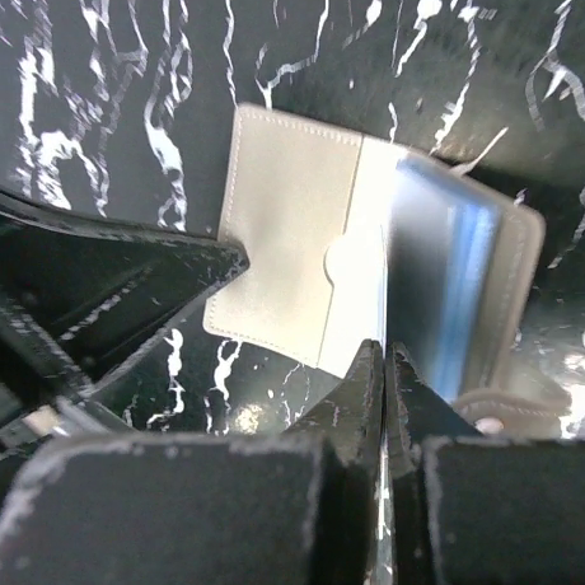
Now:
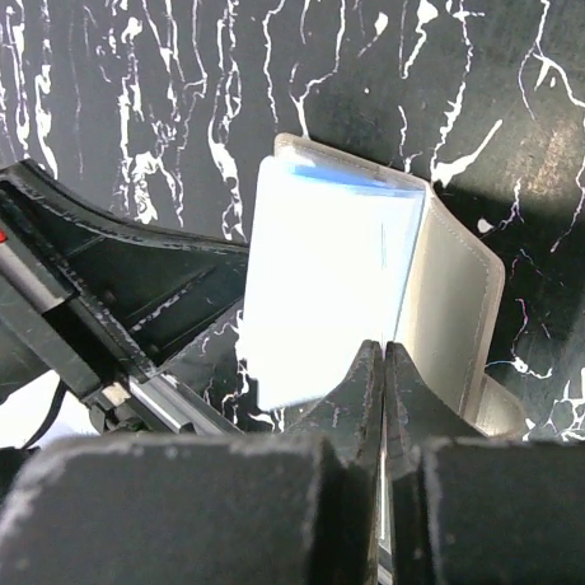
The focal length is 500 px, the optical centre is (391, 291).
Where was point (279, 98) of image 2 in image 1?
[241, 83]
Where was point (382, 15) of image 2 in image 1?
[375, 1]
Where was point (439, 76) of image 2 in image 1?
[438, 77]
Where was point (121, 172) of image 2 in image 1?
[21, 153]
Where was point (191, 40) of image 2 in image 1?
[127, 4]
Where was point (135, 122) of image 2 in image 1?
[45, 96]
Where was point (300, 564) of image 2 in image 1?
on the gripper
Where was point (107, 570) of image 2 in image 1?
on the gripper
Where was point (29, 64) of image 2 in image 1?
out of view
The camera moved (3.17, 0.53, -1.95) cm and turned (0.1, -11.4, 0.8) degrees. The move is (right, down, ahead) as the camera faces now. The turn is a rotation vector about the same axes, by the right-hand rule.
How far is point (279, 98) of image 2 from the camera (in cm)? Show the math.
In image 1: (241, 83)
Lens distortion: small
With the camera's turn undone = (241, 83) rotated by (-0.1, 11.4, -0.8) degrees = (342, 93)
Shift in x = 342 - 279 = 63 px
Pixels from centre = 342 - 391 = -49 px
Depth = (focal length * move right - pixels from centre * move ahead) / shift = (500 * 3.17 - (-49) * (-1.95)) / 63 = (1585 - 95.55) / 63 = 1489.45 / 63 = 23.6 cm
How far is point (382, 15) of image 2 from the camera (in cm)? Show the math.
In image 1: (375, 1)
Lens distortion: small
With the camera's turn undone = (375, 1) rotated by (-0.1, 11.4, -0.8) degrees = (471, -2)
Shift in x = 471 - 382 = 89 px
Pixels from centre = 471 - 391 = 80 px
Depth = (focal length * move right - pixels from centre * move ahead) / shift = (500 * 3.17 - 80 * (-1.95)) / 89 = (1585 - (-156)) / 89 = 1741 / 89 = 19.6 cm
